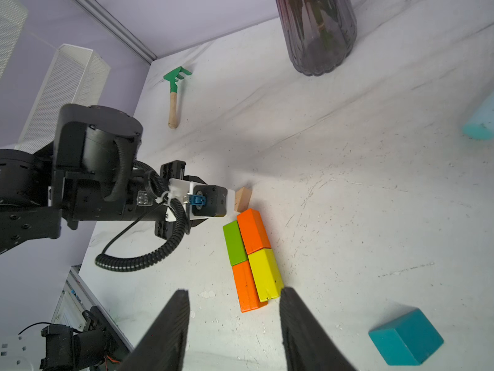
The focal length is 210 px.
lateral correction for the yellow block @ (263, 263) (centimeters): 4 to the right
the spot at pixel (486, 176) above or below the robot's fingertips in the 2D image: above
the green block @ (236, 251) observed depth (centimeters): 32
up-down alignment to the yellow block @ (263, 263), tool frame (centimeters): 14 down
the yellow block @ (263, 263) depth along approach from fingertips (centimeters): 15
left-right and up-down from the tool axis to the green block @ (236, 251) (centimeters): 1 to the right; 15 down
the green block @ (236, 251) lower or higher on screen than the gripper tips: higher
